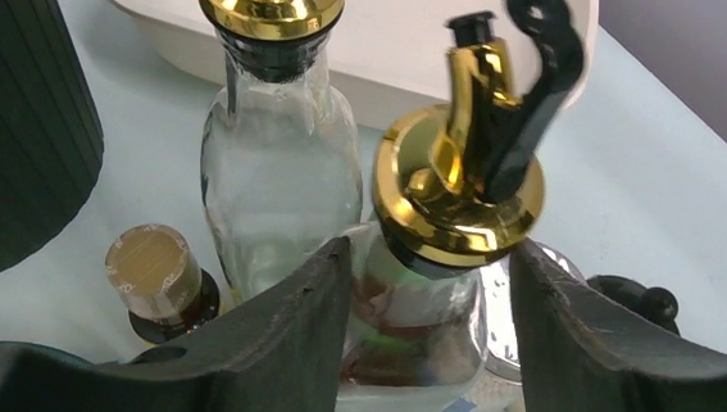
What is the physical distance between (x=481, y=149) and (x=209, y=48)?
0.321 m

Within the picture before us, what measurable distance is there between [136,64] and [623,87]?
0.415 meters

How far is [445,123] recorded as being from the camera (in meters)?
0.099

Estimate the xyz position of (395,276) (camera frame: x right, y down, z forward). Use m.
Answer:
(0.008, 0.017, 0.136)

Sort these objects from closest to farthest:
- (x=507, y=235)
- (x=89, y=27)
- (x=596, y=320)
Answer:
(x=596, y=320) < (x=507, y=235) < (x=89, y=27)

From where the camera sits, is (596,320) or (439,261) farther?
(439,261)

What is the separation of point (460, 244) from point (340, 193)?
0.085 m

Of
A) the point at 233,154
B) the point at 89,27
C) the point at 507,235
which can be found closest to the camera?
the point at 507,235

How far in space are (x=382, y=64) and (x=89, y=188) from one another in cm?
23.6

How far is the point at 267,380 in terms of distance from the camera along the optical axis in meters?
0.078

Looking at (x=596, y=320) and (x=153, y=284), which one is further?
(x=153, y=284)

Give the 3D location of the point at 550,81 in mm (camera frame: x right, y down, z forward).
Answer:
(26, -18, 74)

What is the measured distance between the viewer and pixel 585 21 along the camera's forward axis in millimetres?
409

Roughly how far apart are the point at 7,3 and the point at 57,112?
0.250ft

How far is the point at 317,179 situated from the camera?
0.181 m

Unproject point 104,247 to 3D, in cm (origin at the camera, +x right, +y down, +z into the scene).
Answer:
(-16.0, 2.5, 37.1)

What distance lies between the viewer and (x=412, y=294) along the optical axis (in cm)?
14.0

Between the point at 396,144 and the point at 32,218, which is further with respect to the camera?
the point at 32,218

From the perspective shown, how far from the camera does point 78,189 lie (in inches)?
14.58

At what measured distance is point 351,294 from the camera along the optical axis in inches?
6.12

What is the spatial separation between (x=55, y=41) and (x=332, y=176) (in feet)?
0.677

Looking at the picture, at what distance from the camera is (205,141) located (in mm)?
185

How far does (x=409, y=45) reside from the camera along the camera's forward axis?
48.0cm
